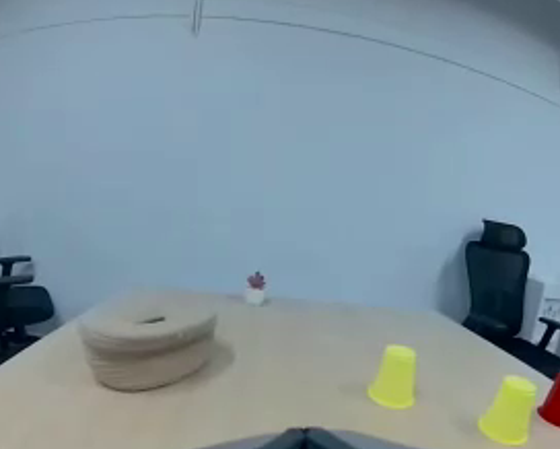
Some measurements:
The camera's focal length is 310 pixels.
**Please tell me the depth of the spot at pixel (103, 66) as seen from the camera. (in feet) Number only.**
5.5

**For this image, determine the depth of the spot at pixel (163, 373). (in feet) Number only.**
1.3

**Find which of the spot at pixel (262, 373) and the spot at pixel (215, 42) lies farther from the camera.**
spot at pixel (215, 42)

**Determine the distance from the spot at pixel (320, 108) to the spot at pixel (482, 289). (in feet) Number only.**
4.6

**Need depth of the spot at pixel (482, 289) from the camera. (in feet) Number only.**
5.2

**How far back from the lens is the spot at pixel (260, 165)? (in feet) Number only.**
5.7

